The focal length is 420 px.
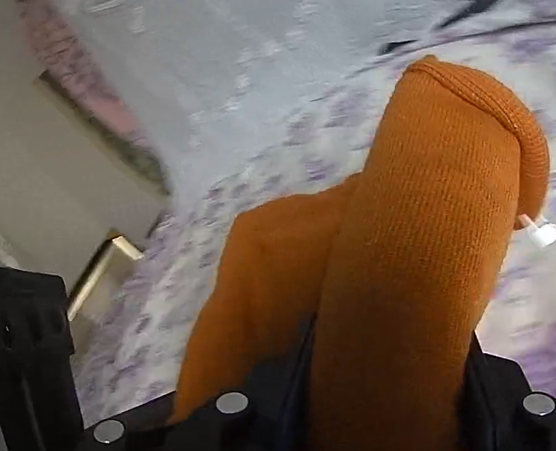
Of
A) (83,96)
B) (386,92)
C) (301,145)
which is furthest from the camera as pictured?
(83,96)

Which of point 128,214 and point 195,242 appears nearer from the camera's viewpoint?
point 195,242

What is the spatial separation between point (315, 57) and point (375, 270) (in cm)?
64.2

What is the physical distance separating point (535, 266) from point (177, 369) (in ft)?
1.257

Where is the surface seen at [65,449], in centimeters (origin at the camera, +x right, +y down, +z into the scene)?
(-9.5, 9.0, 14.3)

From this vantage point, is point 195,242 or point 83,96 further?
point 83,96

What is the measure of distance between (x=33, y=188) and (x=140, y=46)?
1009 millimetres

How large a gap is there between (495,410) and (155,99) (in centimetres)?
98.3

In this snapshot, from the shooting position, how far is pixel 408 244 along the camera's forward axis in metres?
0.102

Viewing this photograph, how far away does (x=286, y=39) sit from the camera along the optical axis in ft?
2.187

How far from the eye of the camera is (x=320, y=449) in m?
0.086

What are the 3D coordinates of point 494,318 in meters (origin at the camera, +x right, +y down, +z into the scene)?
(0.099, 0.045, 0.176)

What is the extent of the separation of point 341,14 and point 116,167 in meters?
1.356

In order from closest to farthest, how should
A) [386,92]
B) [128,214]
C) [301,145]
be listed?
[386,92]
[301,145]
[128,214]

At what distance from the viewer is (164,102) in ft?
3.026

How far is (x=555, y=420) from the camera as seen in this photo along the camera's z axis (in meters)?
0.061

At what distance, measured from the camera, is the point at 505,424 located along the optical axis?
0.068m

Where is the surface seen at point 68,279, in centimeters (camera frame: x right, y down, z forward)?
(-88.0, 21.5, 158.7)

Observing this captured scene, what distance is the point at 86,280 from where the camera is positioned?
157.1 centimetres

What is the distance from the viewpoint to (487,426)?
0.069m

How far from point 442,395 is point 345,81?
1.734 ft

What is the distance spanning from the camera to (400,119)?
128mm

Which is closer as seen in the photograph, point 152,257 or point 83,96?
point 152,257
